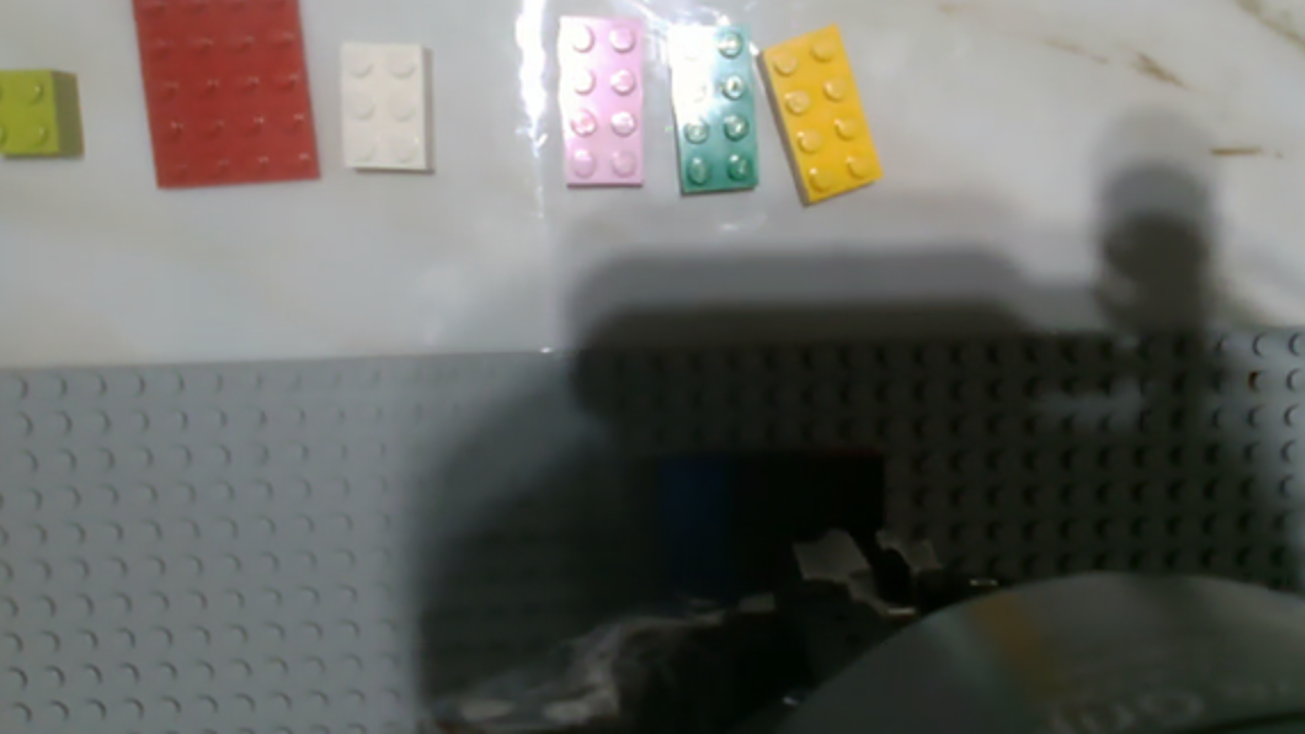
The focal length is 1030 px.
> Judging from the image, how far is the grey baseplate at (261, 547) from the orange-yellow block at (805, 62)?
15.3 centimeters
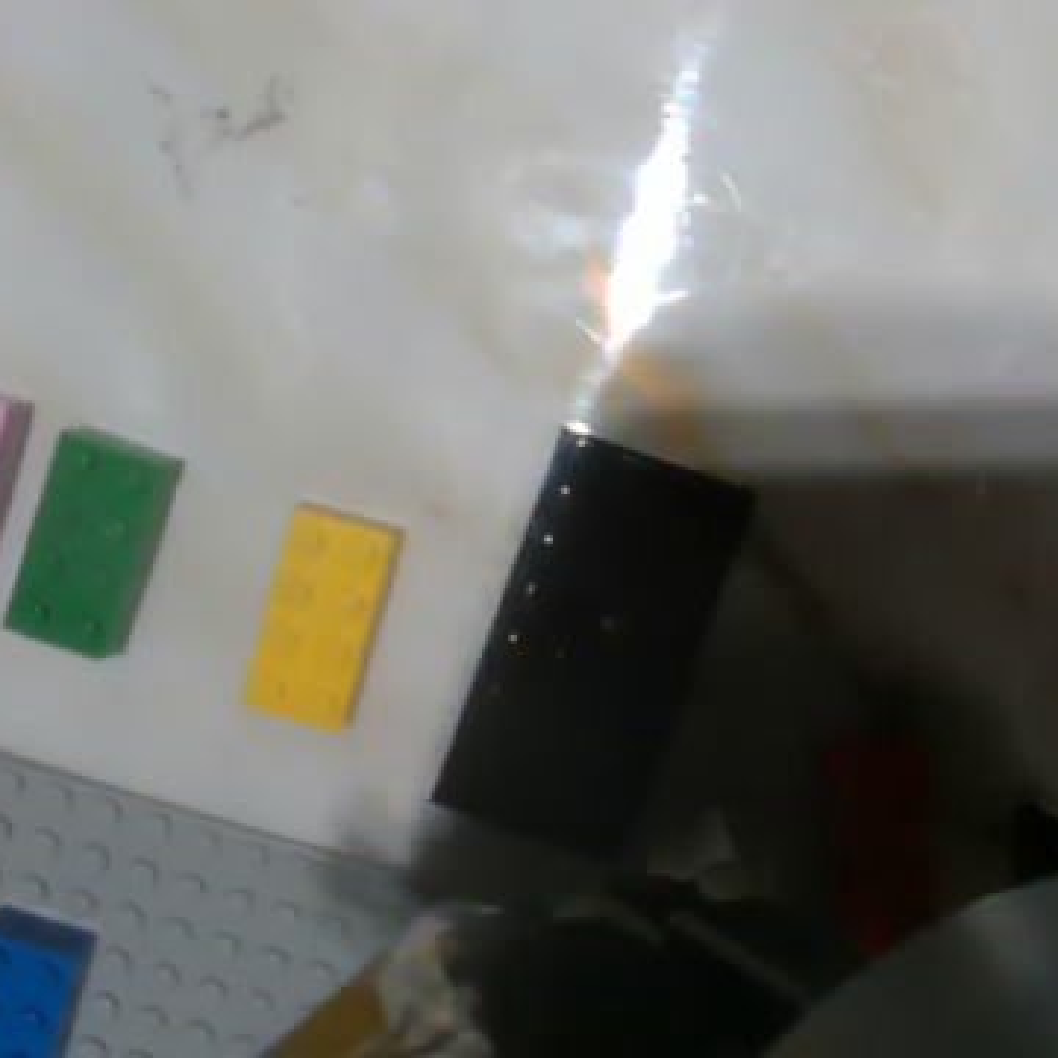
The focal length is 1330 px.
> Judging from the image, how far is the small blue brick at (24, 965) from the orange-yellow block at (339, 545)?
8.3 centimeters
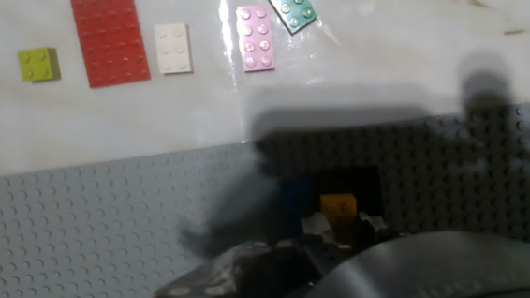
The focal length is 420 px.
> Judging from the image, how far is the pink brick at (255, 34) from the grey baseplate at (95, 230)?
13.9 centimeters
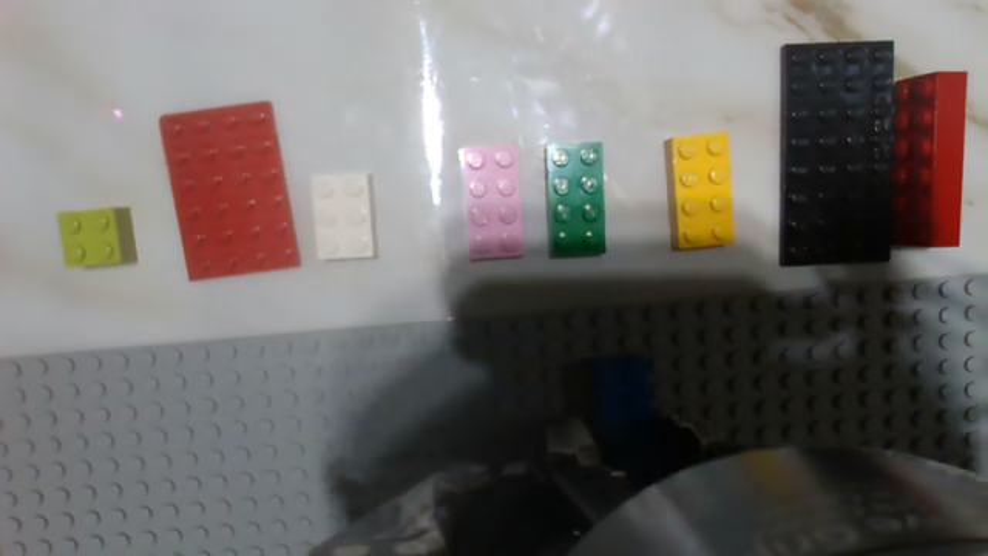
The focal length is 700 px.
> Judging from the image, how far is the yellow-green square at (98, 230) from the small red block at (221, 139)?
4.2 centimeters
